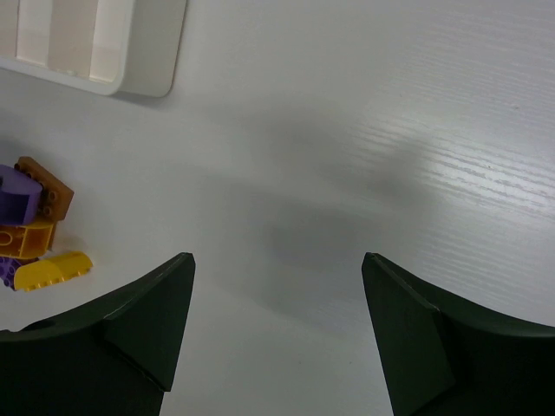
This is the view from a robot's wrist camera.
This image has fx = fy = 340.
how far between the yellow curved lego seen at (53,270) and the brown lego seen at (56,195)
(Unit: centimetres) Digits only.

6.7

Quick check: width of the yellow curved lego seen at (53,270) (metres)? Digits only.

0.023

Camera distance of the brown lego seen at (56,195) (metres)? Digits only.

0.302

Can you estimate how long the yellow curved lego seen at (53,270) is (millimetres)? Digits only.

68

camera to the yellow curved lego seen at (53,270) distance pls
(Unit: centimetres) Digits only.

28.9

